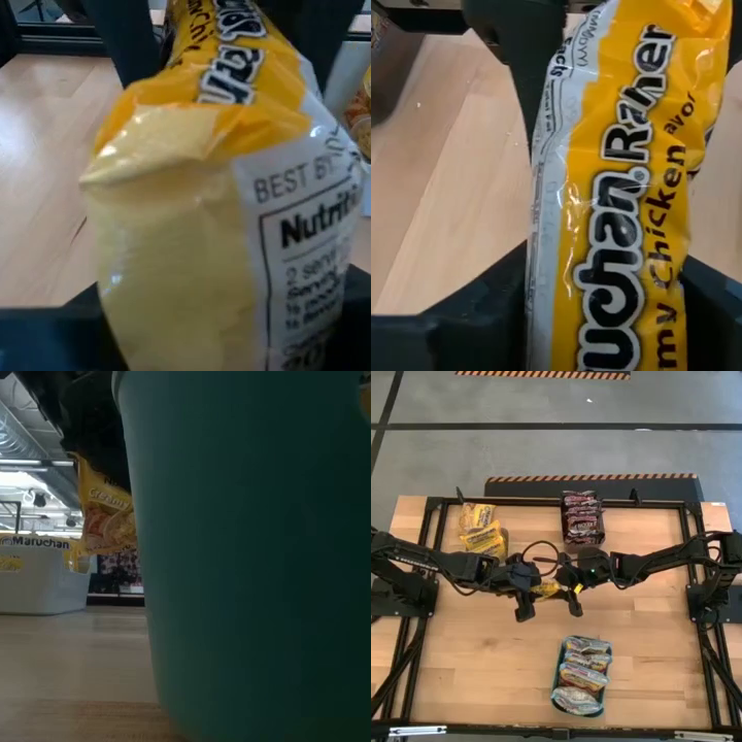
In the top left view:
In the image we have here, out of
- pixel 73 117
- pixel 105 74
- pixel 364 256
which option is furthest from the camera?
pixel 105 74

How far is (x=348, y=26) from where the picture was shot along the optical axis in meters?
0.09

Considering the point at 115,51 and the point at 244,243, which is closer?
the point at 244,243

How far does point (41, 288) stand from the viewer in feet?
0.75

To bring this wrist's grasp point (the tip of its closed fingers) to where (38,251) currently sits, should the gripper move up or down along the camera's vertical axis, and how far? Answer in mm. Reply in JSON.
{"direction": "down", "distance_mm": 31}

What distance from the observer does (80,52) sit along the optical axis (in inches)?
19.22

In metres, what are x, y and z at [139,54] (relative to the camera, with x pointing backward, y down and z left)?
(-0.091, -0.035, 0.013)

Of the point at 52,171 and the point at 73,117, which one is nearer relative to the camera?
the point at 52,171

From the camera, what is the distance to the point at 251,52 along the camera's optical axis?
0.220 ft

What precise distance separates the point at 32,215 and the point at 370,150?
0.29 meters

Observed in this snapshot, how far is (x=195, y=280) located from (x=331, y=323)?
0.087 feet

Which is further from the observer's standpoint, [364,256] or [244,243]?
[364,256]

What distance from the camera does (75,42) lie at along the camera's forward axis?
0.48 m

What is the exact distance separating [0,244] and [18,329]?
10.03 inches

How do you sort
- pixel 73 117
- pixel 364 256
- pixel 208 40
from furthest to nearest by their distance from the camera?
pixel 73 117
pixel 364 256
pixel 208 40

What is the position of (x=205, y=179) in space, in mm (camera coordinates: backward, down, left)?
(-50, -1, -3)

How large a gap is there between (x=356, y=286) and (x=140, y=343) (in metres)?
0.04

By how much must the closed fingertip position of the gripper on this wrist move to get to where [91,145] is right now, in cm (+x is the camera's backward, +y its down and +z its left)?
(-23.0, -5.9, 10.4)

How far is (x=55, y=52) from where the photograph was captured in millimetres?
495

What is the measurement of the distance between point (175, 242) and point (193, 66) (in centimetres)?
3.3

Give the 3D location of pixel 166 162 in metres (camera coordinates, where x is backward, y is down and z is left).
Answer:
(-0.050, -0.003, 0.003)

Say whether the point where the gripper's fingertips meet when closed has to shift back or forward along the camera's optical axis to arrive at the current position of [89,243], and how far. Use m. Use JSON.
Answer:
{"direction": "forward", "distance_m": 0.146}

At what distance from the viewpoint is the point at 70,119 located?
0.37 metres

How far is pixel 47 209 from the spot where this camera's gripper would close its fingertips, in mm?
212

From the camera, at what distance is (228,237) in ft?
0.17

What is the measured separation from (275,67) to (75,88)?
1.327ft

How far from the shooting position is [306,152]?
0.05 m
